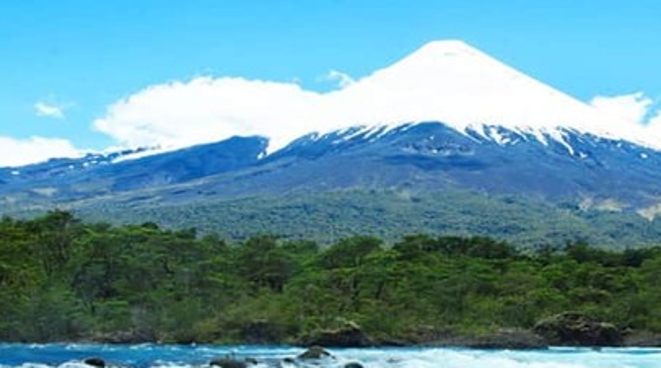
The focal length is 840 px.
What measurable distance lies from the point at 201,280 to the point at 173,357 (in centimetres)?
1574

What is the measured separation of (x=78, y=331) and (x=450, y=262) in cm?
2295

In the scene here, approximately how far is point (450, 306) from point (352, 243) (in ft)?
39.2

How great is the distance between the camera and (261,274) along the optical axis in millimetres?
47683

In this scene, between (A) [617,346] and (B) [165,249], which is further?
(B) [165,249]

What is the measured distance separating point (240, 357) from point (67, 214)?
1145 inches

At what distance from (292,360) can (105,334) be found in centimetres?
1575

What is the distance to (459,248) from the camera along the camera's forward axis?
59.0 meters

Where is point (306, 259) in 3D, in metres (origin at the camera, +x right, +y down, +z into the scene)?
(-1.38, 4.74, 51.93)

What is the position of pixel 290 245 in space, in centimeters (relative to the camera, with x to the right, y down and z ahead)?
(-265, 428, 5808)

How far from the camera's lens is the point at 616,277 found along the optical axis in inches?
1836

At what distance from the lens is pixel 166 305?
40734mm

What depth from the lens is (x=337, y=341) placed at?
122 feet

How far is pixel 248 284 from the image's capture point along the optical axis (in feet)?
150

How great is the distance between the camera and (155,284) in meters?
43.8

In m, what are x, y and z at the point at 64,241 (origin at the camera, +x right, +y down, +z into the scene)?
(-14.50, 3.28, 47.65)

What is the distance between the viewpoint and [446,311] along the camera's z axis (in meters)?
43.5

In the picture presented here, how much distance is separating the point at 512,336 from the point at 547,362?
35.0 feet

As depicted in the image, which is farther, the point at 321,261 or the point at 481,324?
the point at 321,261

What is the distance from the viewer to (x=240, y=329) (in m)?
39.5
